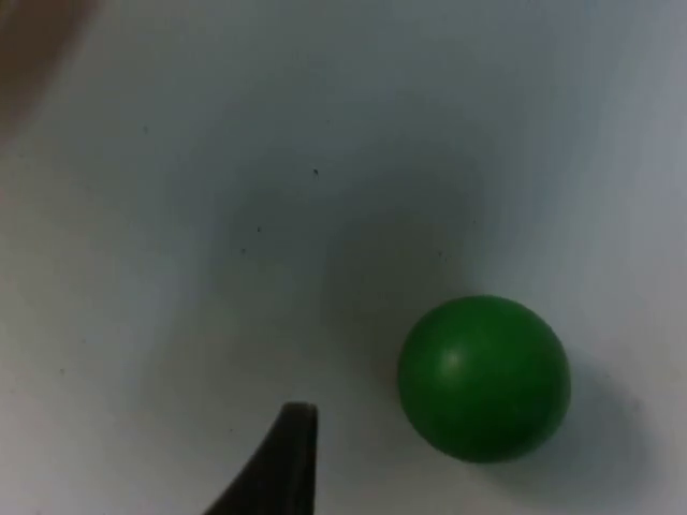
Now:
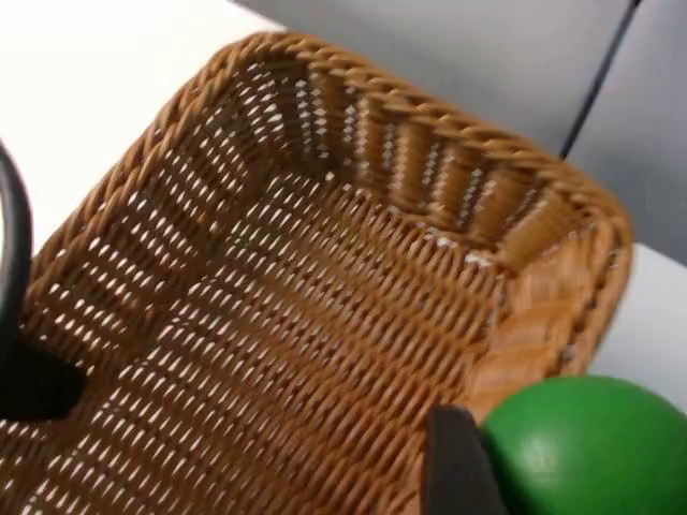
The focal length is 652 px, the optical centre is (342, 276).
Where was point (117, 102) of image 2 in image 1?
out of view
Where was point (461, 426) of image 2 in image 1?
on the gripper
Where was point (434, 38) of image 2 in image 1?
out of view
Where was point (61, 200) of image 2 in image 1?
out of view
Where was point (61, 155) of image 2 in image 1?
out of view
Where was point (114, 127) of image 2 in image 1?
out of view
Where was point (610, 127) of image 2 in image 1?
out of view
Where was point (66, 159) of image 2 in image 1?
out of view
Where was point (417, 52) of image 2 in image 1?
out of view
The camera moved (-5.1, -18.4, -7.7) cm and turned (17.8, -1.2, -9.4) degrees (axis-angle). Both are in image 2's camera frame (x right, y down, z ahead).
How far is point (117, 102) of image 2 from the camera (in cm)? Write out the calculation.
Same point in image 1: out of view, so can't triangulate
Depth ≈ 42.8 cm
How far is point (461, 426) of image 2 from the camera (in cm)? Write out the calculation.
Same point in image 1: it moves with the camera, so can't triangulate
Depth ≈ 10.6 cm
